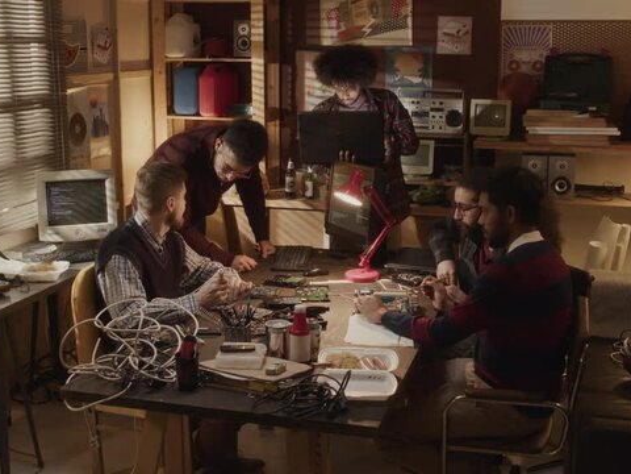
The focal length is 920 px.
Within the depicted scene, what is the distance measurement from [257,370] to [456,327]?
0.63 m

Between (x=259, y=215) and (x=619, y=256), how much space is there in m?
1.73

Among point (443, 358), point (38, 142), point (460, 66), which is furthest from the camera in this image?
point (460, 66)

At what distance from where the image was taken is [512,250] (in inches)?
111

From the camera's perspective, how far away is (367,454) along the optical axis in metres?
3.85

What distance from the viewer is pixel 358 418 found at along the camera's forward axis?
240cm

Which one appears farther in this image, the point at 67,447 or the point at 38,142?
the point at 38,142

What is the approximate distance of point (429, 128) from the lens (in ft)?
18.2

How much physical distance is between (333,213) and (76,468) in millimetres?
1497

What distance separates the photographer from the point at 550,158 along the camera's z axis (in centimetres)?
513

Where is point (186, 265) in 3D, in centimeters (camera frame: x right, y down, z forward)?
(-49, 11, 352)

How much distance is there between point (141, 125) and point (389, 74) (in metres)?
1.56

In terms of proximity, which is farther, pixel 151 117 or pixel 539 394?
pixel 151 117

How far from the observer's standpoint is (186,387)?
2542 mm

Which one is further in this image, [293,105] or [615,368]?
[293,105]

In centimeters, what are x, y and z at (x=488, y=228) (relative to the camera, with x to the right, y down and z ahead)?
(55, -3, 292)

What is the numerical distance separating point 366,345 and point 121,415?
91cm

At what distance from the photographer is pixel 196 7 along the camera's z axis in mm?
5982

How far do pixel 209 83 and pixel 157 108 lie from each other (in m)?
0.37

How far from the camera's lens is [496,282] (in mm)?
2747

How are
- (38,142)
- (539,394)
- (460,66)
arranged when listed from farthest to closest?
(460,66) > (38,142) > (539,394)

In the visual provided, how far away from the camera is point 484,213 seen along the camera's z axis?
2.92 metres

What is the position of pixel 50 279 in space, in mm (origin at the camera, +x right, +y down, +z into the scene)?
(-1115, 180, 3881)
